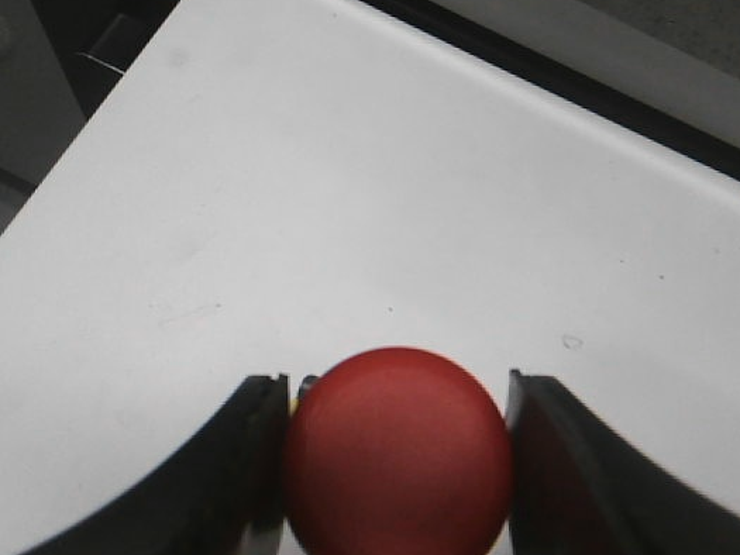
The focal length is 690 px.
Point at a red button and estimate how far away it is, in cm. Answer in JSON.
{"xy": [399, 490], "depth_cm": 10.4}
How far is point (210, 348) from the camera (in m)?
0.279
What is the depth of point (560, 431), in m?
0.096
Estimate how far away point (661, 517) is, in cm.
7.5
